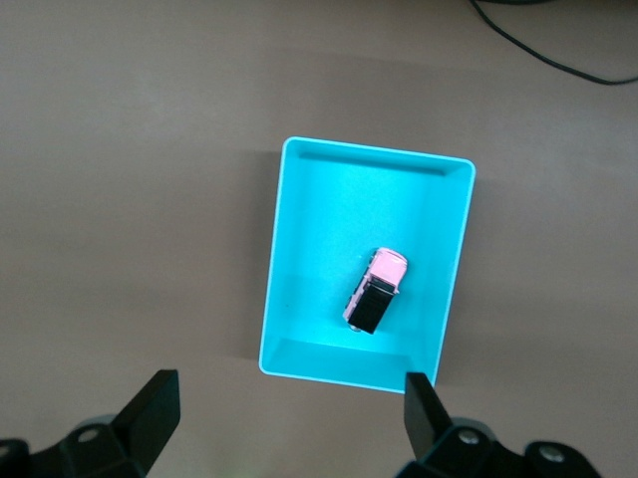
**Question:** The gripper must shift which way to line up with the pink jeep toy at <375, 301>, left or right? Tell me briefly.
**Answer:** Going by the photo, right.

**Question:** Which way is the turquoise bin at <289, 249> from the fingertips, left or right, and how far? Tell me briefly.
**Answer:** 0.034 meters to the left, roughly.

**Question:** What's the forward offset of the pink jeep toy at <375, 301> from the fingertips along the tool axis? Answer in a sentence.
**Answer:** It's 0.391 meters.

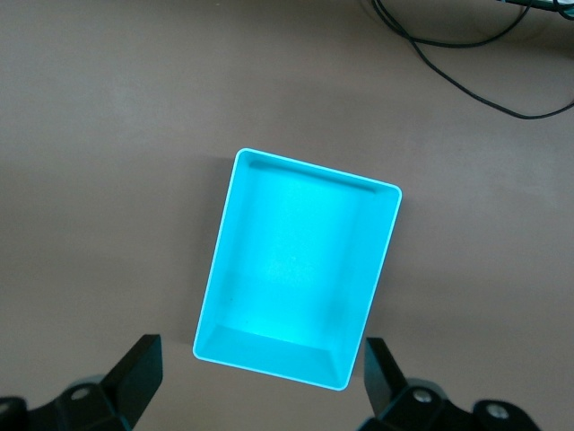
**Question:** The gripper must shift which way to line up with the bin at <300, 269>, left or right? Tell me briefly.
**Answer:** Going by the photo, right.

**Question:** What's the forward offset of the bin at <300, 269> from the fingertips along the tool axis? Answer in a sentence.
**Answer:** It's 0.434 meters.

